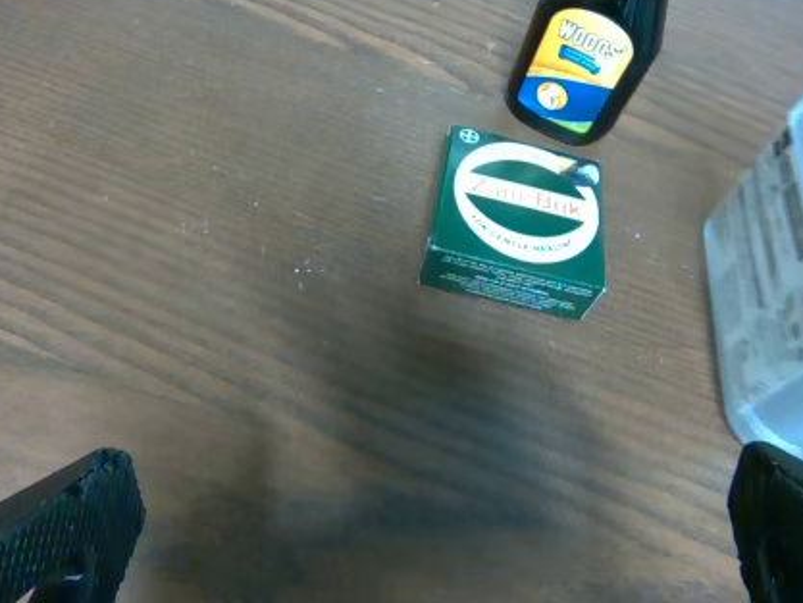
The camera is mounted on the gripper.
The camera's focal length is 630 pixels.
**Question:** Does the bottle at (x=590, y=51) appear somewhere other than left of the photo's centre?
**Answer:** Yes

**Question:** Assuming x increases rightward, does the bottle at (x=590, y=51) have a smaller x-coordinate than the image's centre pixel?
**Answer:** No

